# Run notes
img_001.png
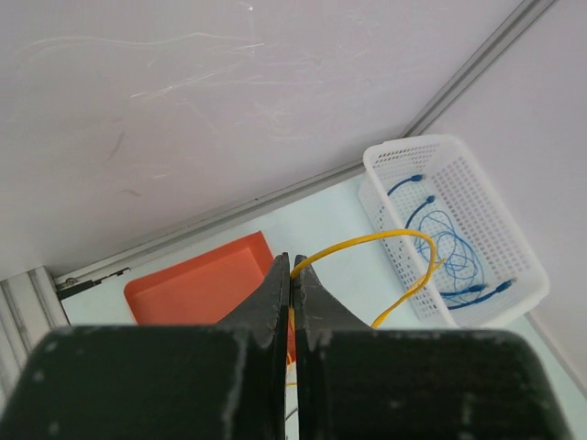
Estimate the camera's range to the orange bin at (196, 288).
Approximately 0.509 m.
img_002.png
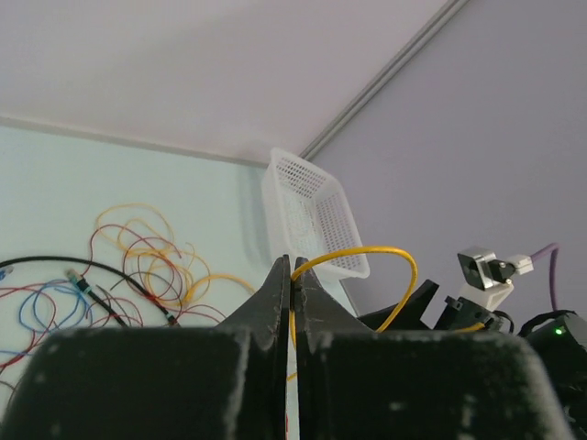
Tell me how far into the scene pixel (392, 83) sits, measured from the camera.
Approximately 0.942 m.
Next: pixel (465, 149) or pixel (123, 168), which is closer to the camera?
Pixel (123, 168).
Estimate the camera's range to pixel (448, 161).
Approximately 0.847 m.
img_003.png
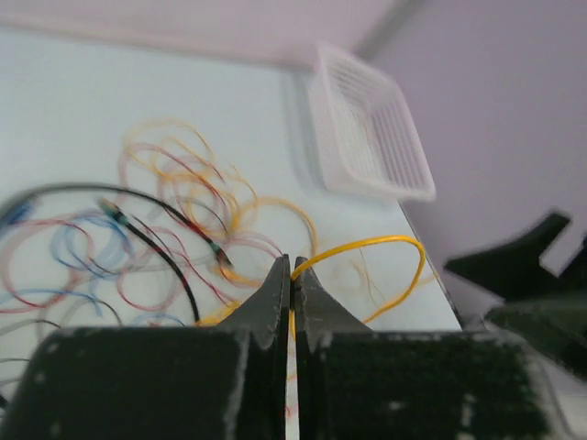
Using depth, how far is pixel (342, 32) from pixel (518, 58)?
Approximately 0.380 m.
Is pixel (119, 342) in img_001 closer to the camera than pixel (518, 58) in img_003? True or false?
True.
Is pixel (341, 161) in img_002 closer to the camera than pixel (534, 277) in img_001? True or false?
False.
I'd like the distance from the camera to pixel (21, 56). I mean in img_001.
Approximately 0.219 m.
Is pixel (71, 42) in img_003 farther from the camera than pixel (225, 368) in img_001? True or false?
True.
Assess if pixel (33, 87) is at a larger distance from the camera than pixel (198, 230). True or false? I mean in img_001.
False.
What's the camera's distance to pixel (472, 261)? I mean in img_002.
Approximately 0.392 m.
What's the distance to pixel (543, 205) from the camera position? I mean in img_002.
Approximately 0.722 m.
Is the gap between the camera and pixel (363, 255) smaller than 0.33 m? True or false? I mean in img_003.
False.
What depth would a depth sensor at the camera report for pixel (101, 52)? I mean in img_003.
Approximately 0.570 m.
